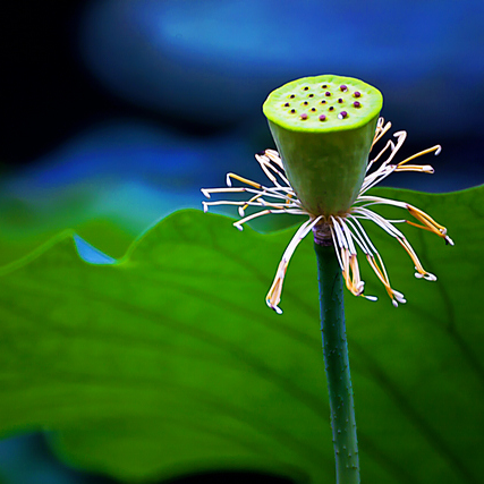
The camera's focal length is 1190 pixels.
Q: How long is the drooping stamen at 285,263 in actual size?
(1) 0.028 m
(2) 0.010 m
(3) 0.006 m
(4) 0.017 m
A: 1
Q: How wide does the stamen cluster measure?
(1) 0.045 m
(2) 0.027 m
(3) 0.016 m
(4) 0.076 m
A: 4
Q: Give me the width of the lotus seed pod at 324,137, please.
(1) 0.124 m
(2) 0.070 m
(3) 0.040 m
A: 3
